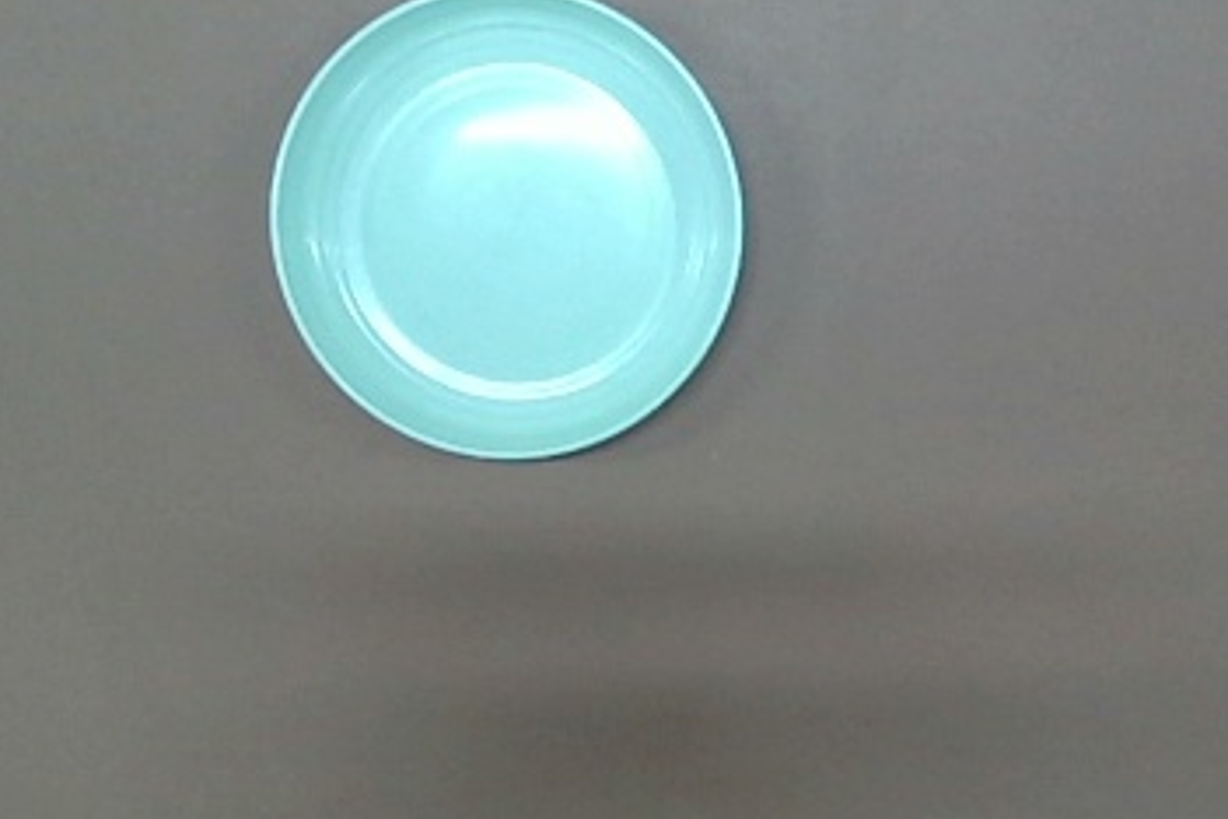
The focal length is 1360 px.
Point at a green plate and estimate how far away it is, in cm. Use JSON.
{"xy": [505, 204], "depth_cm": 58.4}
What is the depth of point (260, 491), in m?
0.60
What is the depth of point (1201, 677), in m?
0.61
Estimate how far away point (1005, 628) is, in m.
0.61
